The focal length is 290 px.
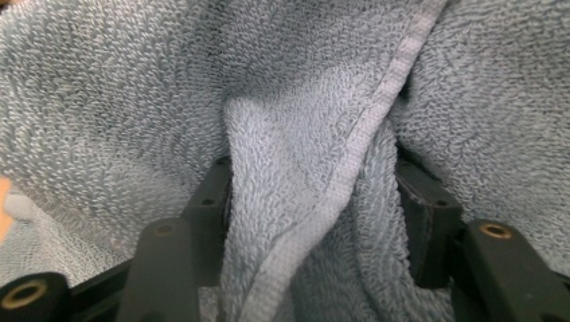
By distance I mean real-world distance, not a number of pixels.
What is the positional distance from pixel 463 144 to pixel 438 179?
0.52 inches

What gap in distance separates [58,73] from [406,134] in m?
0.11

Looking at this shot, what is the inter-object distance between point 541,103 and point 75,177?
0.438 feet

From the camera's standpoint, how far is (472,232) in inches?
2.79

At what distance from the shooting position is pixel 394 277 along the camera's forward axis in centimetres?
8.4

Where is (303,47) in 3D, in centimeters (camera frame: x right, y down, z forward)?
(0.6, -3.6, 9.3)

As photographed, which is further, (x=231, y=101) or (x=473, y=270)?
(x=231, y=101)

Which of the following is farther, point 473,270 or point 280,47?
point 280,47

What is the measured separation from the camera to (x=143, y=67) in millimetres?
84

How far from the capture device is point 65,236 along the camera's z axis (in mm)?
147

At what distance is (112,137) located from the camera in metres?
0.09

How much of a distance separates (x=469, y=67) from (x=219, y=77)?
74mm

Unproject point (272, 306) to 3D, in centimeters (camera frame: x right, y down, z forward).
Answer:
(-0.3, 3.6, 7.1)

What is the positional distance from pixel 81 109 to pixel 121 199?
0.098 feet

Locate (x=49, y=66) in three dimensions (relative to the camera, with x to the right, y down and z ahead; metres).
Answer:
(-0.068, -0.027, 0.084)

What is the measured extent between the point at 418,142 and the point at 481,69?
0.085 ft

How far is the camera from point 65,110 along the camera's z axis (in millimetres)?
88

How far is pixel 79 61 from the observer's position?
0.278ft

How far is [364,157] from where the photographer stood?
0.300 ft

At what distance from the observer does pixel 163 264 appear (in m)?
0.06
